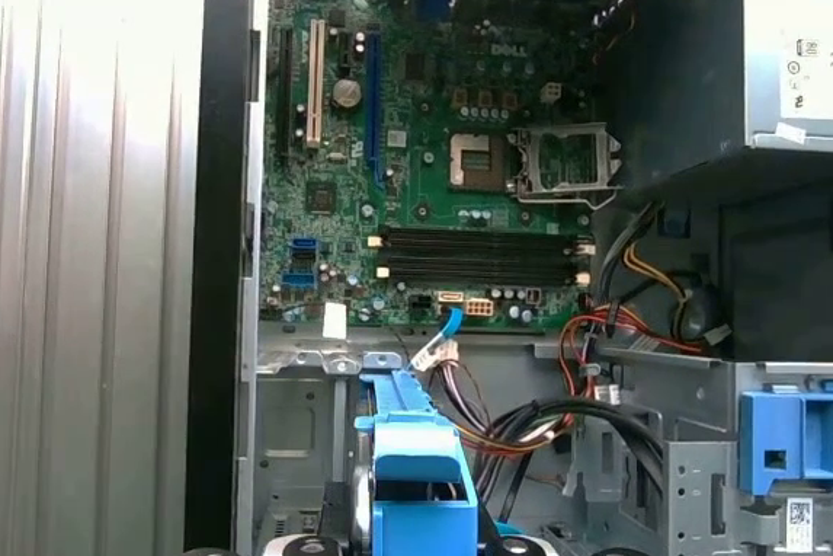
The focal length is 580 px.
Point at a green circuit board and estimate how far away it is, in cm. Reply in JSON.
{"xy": [463, 80], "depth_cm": 41.0}
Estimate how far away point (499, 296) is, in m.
0.404
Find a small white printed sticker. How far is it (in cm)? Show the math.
Location: (798, 511)
Endpoints: (799, 498), (799, 552)
Span in pixels = 552 − 498 = 54 px
Real span ≈ 2.6 cm
Depth = focal length × real span / span in pixels = 580 × 2.6 / 54 = 27.9 cm
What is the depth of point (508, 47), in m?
0.413
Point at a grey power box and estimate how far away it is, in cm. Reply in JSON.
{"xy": [721, 67], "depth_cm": 29.5}
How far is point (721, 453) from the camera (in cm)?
26.7
